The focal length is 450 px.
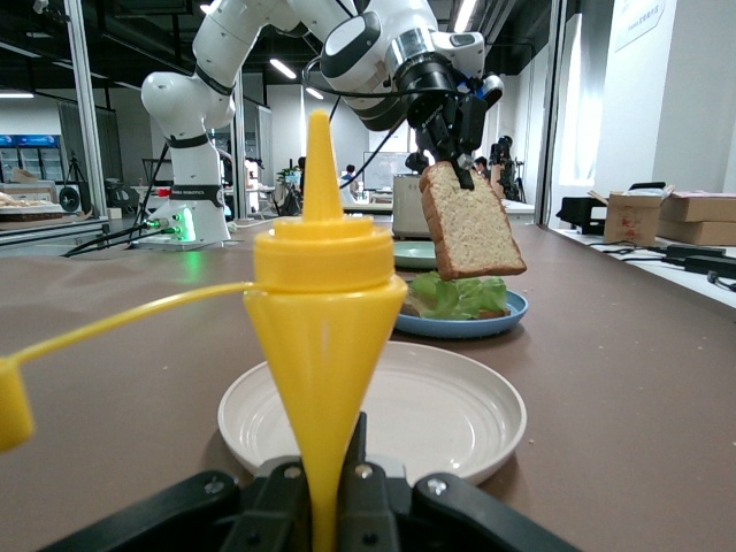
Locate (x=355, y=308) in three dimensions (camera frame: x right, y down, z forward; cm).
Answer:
(-0.3, 0.7, 10.0)

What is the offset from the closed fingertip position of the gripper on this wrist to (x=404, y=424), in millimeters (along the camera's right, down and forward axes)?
(33, 38, 131)

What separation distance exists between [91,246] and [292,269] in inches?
42.63

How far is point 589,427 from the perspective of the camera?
306mm

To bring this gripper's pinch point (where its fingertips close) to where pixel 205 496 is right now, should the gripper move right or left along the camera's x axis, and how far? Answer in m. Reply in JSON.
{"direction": "left", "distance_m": 0.029}

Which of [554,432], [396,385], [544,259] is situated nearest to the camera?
[554,432]

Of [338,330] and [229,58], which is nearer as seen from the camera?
[338,330]

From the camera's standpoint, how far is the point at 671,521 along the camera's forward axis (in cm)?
22.0

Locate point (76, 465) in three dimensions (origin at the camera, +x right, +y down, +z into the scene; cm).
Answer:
(-17.3, 11.0, 26.0)

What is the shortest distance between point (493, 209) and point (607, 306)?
231 millimetres

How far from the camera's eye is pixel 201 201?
1.063 m

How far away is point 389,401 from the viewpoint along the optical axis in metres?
0.325

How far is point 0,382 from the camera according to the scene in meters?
0.104

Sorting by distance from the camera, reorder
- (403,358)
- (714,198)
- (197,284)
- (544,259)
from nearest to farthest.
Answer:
(403,358), (197,284), (544,259), (714,198)

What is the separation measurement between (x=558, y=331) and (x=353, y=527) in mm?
467

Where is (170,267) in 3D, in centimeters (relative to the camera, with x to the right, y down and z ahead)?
(-37.0, -2.0, 81.9)

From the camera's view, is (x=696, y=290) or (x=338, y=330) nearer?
(x=338, y=330)

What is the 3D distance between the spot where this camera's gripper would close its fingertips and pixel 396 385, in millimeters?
188

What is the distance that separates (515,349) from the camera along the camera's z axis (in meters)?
0.450

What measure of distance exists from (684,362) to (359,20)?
0.713 meters

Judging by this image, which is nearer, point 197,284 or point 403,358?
point 403,358

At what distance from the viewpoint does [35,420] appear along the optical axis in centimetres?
30.7

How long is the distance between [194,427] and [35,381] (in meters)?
0.171

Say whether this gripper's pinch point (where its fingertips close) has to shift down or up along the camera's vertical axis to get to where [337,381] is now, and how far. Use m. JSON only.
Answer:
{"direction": "up", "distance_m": 0.036}

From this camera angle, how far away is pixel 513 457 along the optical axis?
27.3cm

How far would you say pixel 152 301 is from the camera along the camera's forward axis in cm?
60.2

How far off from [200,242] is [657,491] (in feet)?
3.297
